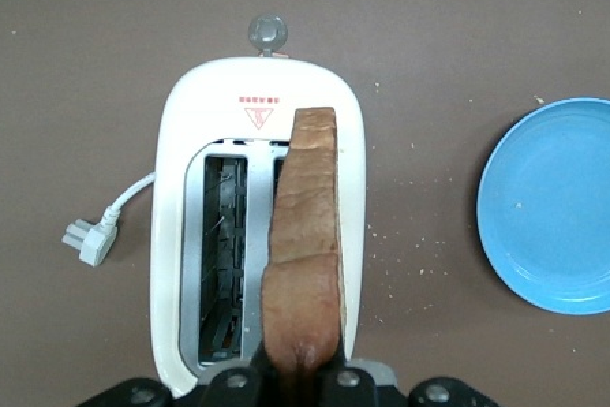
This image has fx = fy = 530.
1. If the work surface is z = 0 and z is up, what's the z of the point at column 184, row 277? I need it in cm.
Its height is 16.1 centimetres.
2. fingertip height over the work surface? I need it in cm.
The tips are 31.6 centimetres up.
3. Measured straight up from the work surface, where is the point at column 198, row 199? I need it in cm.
Its height is 16.0 centimetres.
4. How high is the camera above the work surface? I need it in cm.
The camera is at 47.9 centimetres.
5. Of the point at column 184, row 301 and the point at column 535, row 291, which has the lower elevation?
The point at column 535, row 291 is lower.
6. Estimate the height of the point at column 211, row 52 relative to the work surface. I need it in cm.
Its height is 0.0 centimetres.
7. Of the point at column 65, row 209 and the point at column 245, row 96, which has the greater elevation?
It's the point at column 245, row 96.
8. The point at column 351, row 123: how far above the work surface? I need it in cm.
Its height is 15.8 centimetres.
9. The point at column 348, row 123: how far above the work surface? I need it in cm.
Its height is 15.9 centimetres.
